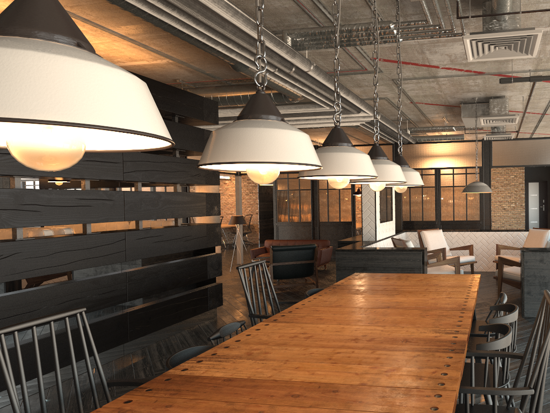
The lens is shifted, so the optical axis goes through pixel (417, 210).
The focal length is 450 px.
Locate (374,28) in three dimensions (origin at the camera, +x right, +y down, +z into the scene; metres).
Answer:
(-0.25, -1.08, 2.64)

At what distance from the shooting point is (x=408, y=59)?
5258 millimetres

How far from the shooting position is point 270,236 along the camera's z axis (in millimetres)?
16549

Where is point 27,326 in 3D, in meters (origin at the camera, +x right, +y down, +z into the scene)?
(-1.42, 0.42, 1.63)

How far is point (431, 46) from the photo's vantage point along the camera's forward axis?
15.8 feet

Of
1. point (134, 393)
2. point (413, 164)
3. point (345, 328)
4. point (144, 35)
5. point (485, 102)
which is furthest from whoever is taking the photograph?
point (413, 164)

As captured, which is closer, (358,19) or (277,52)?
(277,52)

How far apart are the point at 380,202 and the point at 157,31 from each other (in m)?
3.81

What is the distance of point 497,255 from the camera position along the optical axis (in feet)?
26.0

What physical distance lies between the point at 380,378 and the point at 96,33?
4563 millimetres

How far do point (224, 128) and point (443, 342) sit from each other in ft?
4.45

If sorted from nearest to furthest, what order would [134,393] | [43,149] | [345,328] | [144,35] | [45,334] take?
[43,149] → [134,393] → [345,328] → [45,334] → [144,35]

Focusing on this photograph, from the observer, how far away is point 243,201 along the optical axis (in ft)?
52.0

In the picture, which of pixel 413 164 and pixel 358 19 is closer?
pixel 358 19

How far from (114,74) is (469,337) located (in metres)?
2.86

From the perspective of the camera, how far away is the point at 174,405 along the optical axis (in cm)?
148

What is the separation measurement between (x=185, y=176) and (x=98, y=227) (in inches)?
57.9

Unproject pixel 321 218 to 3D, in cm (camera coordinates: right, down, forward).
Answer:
(-244, 19, 1144)

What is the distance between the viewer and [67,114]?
589 mm

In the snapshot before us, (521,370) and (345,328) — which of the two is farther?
(345,328)

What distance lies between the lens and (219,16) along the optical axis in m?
3.14

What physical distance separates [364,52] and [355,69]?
0.63 m

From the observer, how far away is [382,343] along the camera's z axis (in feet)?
6.78
